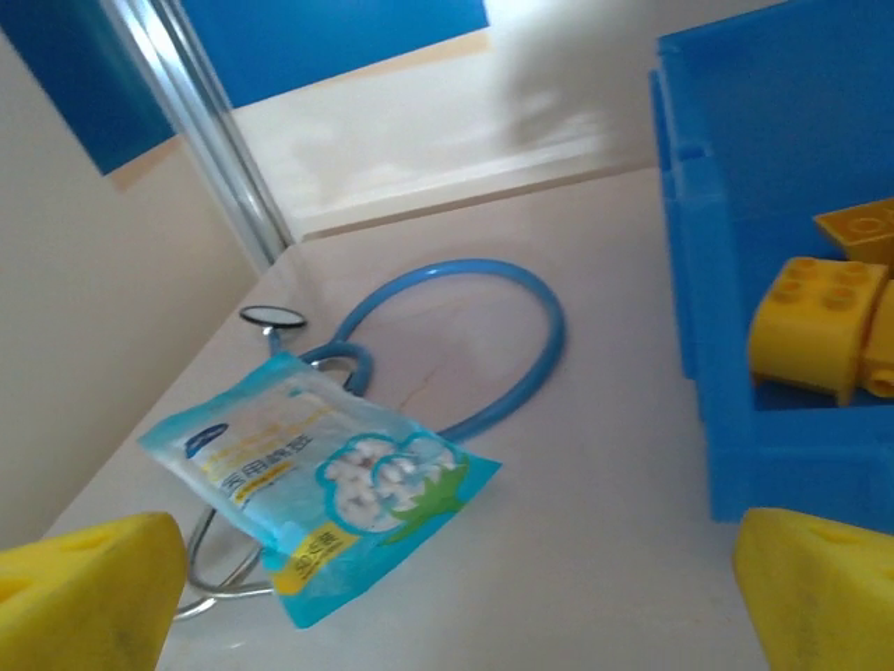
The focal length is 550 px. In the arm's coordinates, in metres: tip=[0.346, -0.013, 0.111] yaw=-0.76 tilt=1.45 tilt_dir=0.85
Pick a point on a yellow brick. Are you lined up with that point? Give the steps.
Yellow brick: pixel (815, 313)
Spot straight below the gripper: below the picture
Error right in the picture ≈ 0.118 m
Error up in the picture ≈ 0.108 m
Picture right, in the arm's axes = (cos(yaw), sin(yaw)) = (cos(-0.76), sin(-0.76)) = (0.725, -0.689)
Picture up, in the arm's axes = (-sin(yaw), cos(yaw)) = (0.689, 0.725)
Move = error right × picture right + error up × picture up = 0.118 × (0.725, -0.689) + 0.108 × (0.689, 0.725) = (0.160, -0.003) m
Goal = tip + move = (0.346, -0.013) + (0.160, -0.003) = (0.506, -0.016) m
Distance to move = √(0.160² + (-0.003)²) = 0.160 m
Lined up (within 0.02 m)? 0.160 ≥ 0.02, so no
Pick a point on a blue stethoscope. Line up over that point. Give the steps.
Blue stethoscope: pixel (271, 318)
Spot straight below the gripper: below the picture
Error right in the picture ≈ -0.152 m
Error up in the picture ≈ 0.265 m
Picture right, in the arm's axes = (cos(yaw), sin(yaw)) = (cos(-0.76), sin(-0.76)) = (0.725, -0.689)
Picture up, in the arm's axes = (-sin(yaw), cos(yaw)) = (0.689, 0.725)
Move = error right × picture right + error up × picture up = -0.152 × (0.725, -0.689) + 0.265 × (0.689, 0.725) = (0.072, 0.297) m
Goal = tip + move = (0.346, -0.013) + (0.072, 0.297) = (0.418, 0.284) m
Distance to move = √(0.072² + 0.297²) = 0.306 m
Lined up before the move (within 0.02 m)? 0.306 ≥ 0.02, so no
